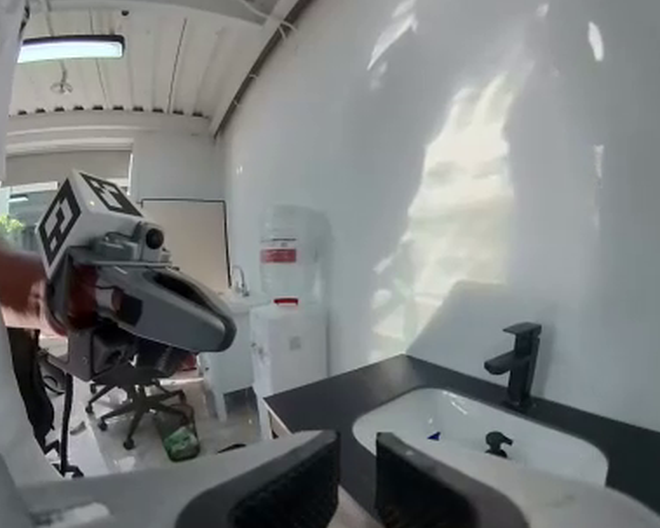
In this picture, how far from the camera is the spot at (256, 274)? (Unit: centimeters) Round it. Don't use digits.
two hundred eight centimetres
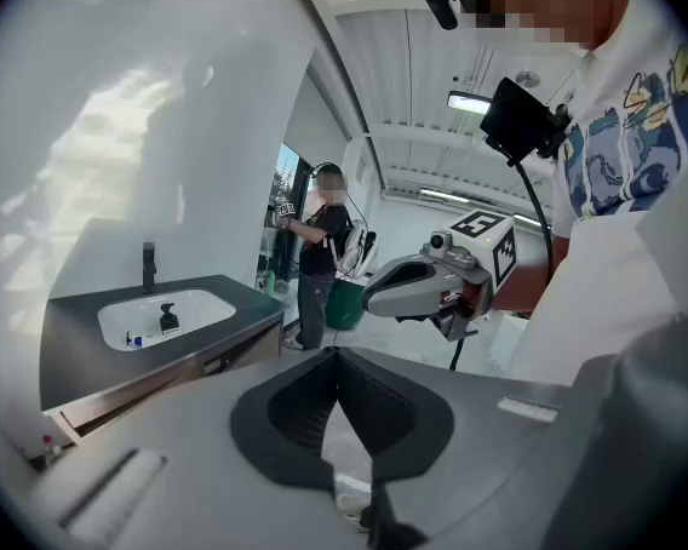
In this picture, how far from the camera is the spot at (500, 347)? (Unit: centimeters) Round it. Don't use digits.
two hundred eighteen centimetres
